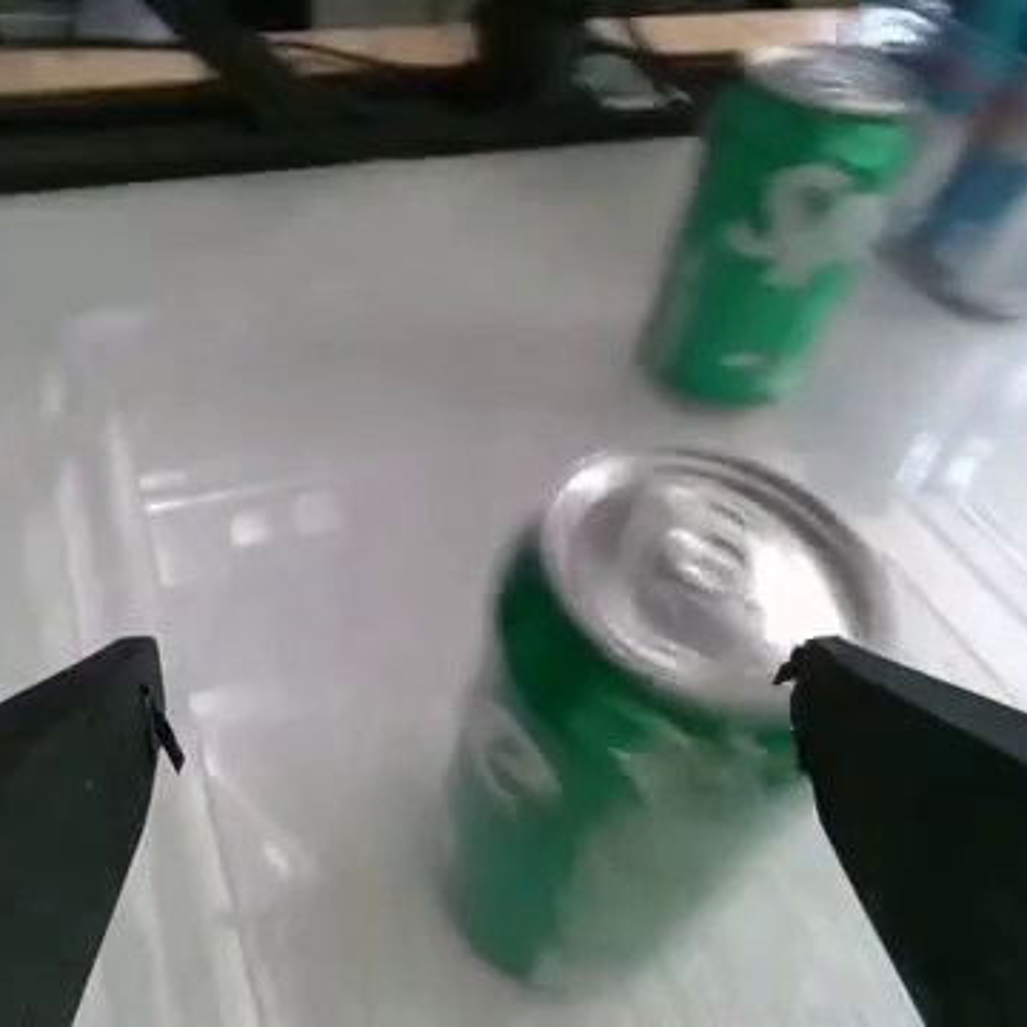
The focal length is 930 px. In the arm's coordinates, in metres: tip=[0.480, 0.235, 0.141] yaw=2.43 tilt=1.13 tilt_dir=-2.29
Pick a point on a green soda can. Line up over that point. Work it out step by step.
Green soda can: pixel (686, 566)
Where the gripper would land: below the picture
Error right in the picture ≈ 0.032 m
Error up in the picture ≈ 0.029 m
Picture right, in the arm's axes = (cos(yaw), sin(yaw)) = (cos(2.43), sin(2.43)) = (-0.757, 0.653)
Picture up, in the arm's axes = (-sin(yaw), cos(yaw)) = (-0.653, -0.757)
Move = error right × picture right + error up × picture up = 0.032 × (-0.757, 0.653) + 0.029 × (-0.653, -0.757) = (-0.043, -0.001) m
Target = tip + move = (0.480, 0.235) + (-0.043, -0.001) = (0.437, 0.234) m
Distance to move = √((-0.043)² + (-0.001)²) = 0.043 m
Lined up before moving (within 0.02 m)? 0.043 ≥ 0.02, so no
